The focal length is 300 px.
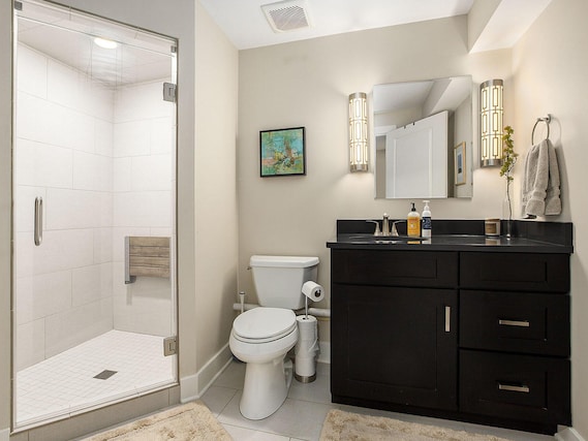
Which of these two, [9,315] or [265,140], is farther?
[265,140]

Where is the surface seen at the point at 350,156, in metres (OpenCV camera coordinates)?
(0.40, -0.46, 2.13)

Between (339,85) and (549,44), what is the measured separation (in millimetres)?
1153

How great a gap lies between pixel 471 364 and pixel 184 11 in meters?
2.45

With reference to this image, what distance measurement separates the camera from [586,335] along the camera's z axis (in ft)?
4.26

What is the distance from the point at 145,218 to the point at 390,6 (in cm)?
210

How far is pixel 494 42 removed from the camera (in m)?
1.89

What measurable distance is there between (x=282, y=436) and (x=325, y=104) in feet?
6.80

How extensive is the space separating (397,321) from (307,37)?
204 cm

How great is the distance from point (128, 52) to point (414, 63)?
1836 millimetres

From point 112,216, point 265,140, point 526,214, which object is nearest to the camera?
point 526,214

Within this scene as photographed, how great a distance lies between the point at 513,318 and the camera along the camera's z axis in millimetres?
1435

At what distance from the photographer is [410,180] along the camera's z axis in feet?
6.85

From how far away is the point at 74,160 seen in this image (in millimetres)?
1751

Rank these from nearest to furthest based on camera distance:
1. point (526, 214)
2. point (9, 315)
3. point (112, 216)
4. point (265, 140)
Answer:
1. point (9, 315)
2. point (526, 214)
3. point (112, 216)
4. point (265, 140)

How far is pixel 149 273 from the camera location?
1966mm

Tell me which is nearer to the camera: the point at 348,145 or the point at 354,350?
the point at 354,350

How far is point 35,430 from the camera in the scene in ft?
4.29

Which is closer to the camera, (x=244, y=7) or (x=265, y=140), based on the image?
(x=244, y=7)

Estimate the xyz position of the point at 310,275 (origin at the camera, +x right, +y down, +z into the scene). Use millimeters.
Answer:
(115, 388, 2105)

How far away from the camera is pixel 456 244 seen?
1.51m

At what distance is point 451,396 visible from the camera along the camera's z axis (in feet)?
4.88

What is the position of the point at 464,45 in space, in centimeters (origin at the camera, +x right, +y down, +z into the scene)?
(112, -115, 200)
